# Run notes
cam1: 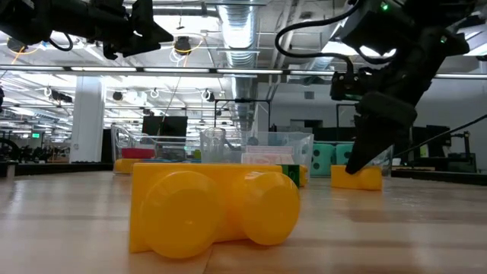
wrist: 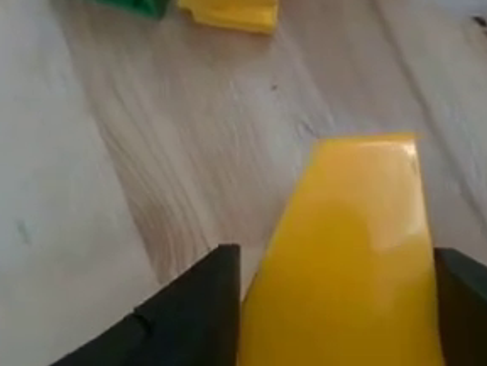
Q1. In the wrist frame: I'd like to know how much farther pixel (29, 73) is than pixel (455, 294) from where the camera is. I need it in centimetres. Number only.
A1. 5.3

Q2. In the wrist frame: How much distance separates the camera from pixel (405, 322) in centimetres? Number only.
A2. 9.9

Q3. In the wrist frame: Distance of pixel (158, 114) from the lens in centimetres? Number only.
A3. 13.8

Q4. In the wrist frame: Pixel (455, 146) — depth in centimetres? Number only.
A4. 13.5

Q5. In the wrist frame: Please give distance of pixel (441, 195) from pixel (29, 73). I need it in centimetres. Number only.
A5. 10.7

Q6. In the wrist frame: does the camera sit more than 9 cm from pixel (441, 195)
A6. Yes

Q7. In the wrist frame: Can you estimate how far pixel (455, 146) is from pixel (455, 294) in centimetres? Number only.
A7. 5.7

